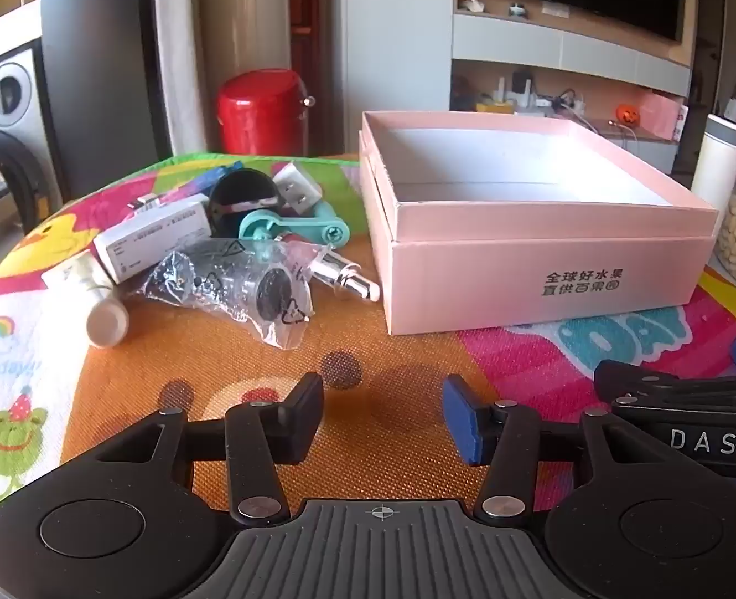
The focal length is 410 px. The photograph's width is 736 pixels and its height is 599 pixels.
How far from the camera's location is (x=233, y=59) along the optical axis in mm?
1149

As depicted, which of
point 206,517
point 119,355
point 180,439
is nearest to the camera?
point 206,517

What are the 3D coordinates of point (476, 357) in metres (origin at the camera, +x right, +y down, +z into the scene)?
(0.051, 0.027, 0.188)

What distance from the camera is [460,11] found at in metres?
1.36

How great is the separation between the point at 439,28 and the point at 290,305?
162.0cm

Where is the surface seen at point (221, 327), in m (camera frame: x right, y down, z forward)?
(-0.077, 0.015, 0.207)

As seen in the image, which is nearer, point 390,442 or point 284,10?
point 390,442

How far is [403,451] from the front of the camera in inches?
5.85

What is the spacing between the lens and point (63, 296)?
0.18m

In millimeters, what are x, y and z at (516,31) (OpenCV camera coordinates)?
(637, -1161, 1440)

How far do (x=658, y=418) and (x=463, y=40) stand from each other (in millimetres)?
1753

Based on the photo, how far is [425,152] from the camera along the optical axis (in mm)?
332

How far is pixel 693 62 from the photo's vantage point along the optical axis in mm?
1682

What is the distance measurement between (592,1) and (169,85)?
200.4 centimetres

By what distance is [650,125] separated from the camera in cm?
200.3

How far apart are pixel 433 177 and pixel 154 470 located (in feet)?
1.07

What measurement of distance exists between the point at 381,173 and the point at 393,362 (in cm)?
9.5

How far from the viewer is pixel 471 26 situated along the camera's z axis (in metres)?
1.40

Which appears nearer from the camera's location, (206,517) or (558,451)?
(206,517)

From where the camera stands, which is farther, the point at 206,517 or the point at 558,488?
the point at 558,488

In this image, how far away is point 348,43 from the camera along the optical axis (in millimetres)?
1353

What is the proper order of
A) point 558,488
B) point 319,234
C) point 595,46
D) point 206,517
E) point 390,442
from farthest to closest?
point 595,46
point 319,234
point 390,442
point 558,488
point 206,517

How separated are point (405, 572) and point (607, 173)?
330 millimetres
